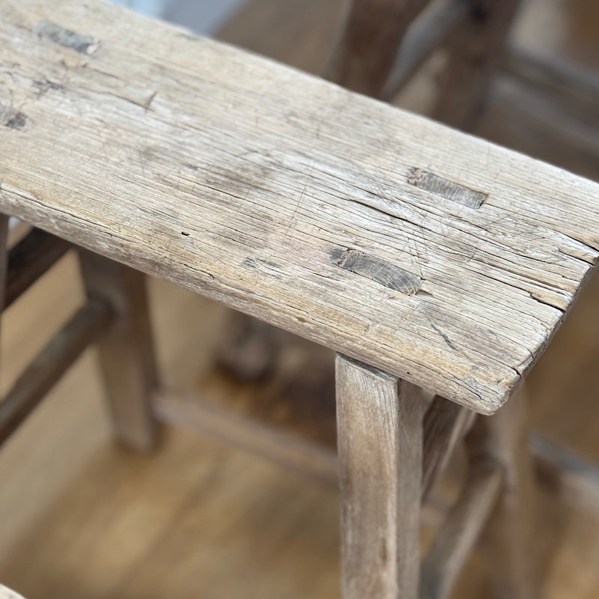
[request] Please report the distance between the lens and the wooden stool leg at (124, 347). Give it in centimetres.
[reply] 108.4 centimetres.
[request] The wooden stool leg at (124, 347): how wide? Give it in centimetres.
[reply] 4.3 centimetres.
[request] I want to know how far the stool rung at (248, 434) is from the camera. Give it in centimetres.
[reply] 107.2 centimetres.
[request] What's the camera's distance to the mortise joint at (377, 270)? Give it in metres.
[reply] 0.722 metres.
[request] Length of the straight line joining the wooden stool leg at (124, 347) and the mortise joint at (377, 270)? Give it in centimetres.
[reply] 40.7 centimetres.
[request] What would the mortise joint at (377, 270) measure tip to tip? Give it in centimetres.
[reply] 5.0 centimetres.
